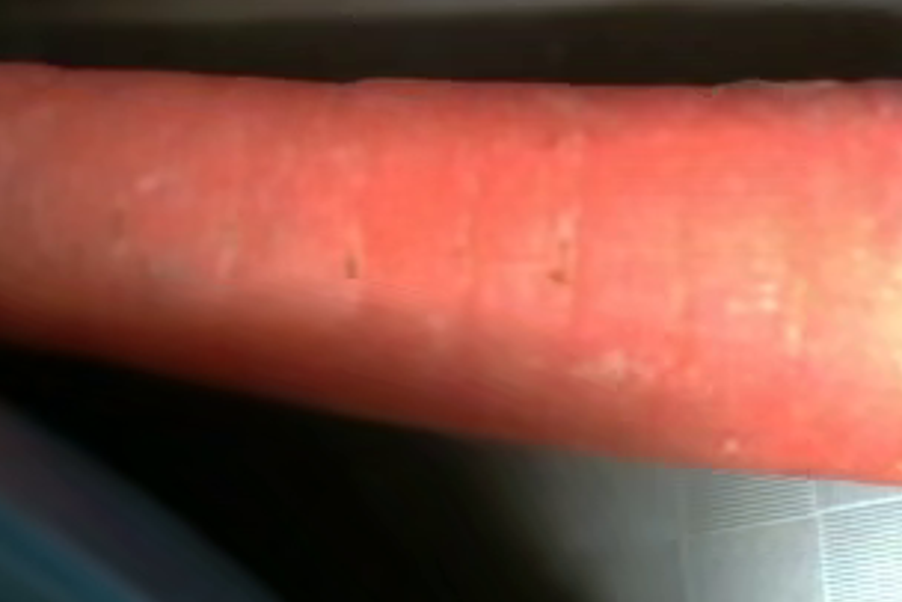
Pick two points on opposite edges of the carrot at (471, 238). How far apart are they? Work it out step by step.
Real span ≈ 2.4 cm
Edge pixels: (468, 431), (474, 87)
Span in pixels = √((474 − 468)² + (431 − 87)²) = 344 px
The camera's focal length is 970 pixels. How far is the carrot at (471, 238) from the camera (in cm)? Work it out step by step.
Depth = focal length × real span ÷ span in pixels = 970 × 2.4 ÷ 344 = 6.8 cm
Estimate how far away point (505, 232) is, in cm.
6.3
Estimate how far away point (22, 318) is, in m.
0.071
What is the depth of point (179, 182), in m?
0.066
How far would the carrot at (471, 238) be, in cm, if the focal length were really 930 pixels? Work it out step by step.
Depth = focal length × real span ÷ span in pixels = 930 × 2.4 ÷ 344 = 6.5 cm
